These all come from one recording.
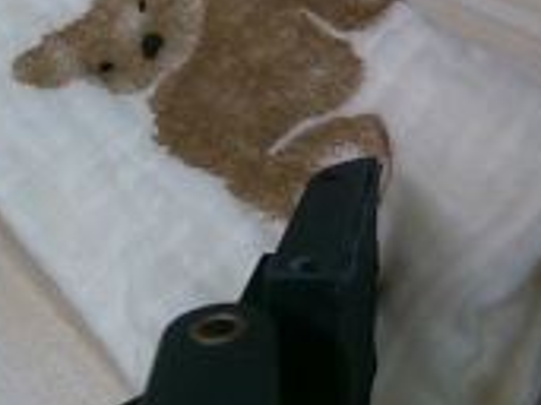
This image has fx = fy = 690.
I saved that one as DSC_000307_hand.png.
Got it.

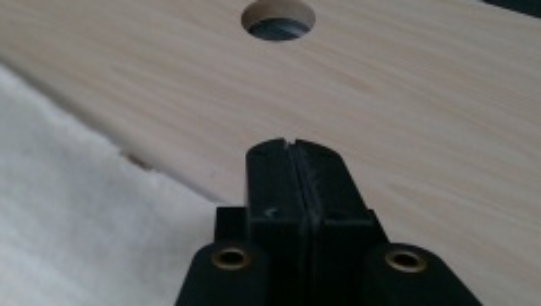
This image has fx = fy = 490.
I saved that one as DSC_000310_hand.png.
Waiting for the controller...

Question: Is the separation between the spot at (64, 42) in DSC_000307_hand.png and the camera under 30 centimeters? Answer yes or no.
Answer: Yes.

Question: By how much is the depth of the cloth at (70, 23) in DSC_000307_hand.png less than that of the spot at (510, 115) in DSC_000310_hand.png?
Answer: 13.1 centimeters.

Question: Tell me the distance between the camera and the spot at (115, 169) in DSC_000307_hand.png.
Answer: 11.7 centimeters.

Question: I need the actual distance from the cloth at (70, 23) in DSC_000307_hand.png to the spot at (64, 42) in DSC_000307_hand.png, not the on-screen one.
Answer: 0.5 centimeters.

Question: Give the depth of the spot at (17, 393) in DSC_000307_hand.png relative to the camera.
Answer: 12.8 centimeters.

